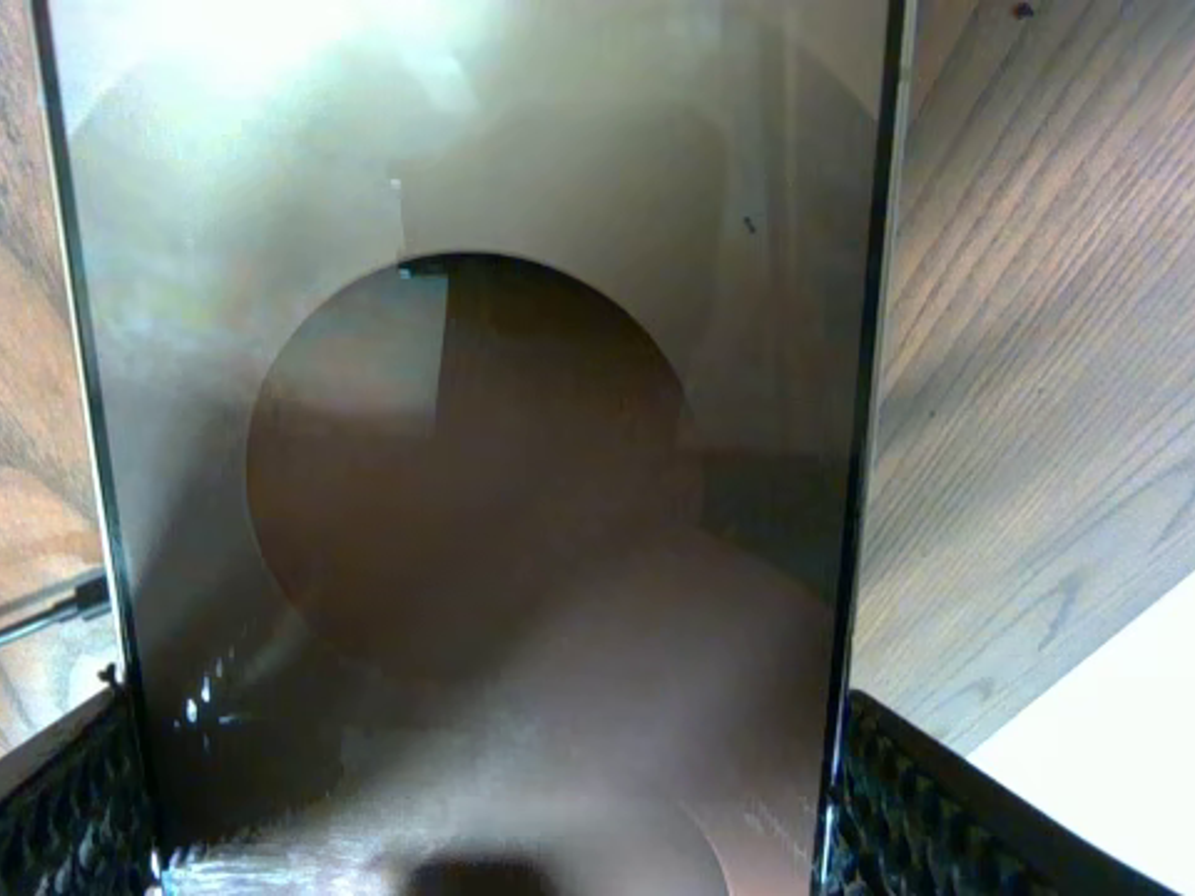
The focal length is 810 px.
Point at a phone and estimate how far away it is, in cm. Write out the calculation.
Position in the image: (476, 232)
Edge pixels: (93, 448), (865, 448)
Span in pixels = 865 - 93 = 772 px
True span ≈ 7.8 cm
Depth = focal length * true span / span in pixels = 810 * 7.8 / 772 = 8.2 cm
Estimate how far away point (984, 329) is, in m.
0.260
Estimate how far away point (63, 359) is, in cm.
18.9
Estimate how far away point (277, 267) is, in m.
0.077
